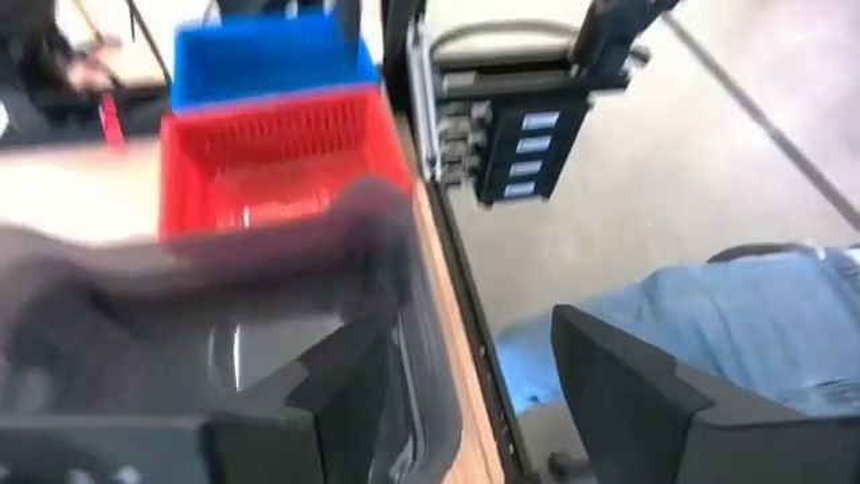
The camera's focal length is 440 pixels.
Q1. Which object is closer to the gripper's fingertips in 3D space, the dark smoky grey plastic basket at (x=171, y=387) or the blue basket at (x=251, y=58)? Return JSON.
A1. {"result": "dark smoky grey plastic basket"}

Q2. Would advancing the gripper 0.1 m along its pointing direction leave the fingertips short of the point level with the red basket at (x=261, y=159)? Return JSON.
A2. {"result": true}

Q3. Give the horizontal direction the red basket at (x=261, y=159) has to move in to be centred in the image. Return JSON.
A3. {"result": "right"}

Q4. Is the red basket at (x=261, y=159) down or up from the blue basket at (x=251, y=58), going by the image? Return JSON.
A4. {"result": "down"}

